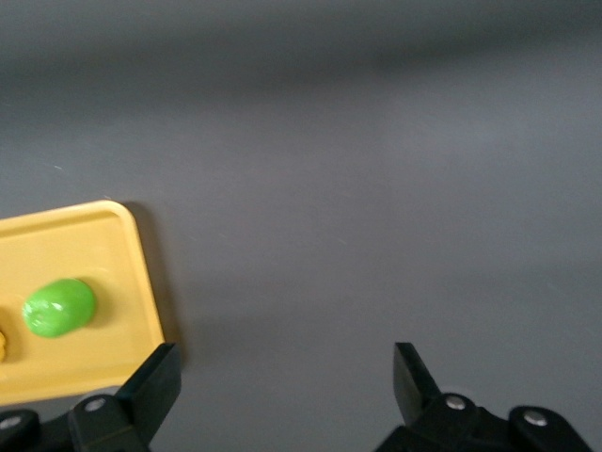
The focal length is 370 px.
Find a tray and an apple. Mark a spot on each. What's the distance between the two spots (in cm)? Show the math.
Tray: at (141, 282), depth ≈ 49.3 cm
Apple: at (58, 307), depth ≈ 46.8 cm
Offset in the image plane ≈ 10.2 cm
Depth offset = 49.3 - 46.8 = 2.5 cm
Total distance = sqrt(offset in the image plane^2 + depth offset^2) = sqrt(10.2^2 + 2.5^2) = 10.5 cm
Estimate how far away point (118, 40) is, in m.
0.481
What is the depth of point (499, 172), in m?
0.475
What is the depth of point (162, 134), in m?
0.494
